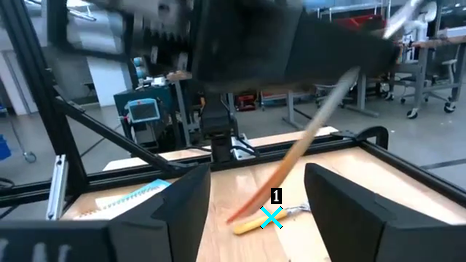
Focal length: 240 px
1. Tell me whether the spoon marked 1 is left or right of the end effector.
right
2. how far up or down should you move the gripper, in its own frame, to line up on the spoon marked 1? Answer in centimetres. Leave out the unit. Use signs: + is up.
-21.9
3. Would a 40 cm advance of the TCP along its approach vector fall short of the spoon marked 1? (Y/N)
N
